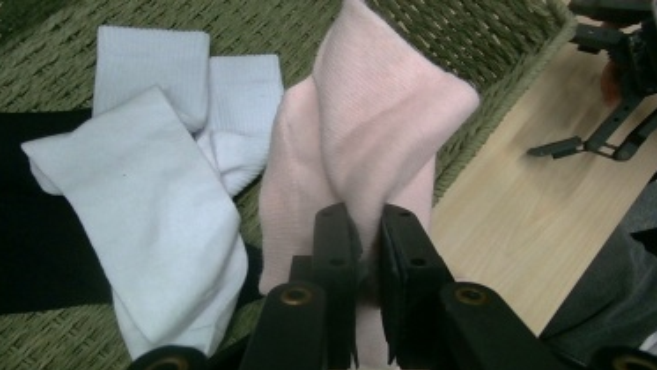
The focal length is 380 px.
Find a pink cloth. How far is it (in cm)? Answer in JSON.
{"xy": [369, 118], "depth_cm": 11.0}
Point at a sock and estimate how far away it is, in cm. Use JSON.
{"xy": [132, 173], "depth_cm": 22.5}
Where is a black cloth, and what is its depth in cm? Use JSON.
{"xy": [25, 265], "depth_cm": 21.7}
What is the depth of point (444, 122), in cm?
9.9
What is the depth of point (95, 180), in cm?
22.1
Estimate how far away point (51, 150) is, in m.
0.21
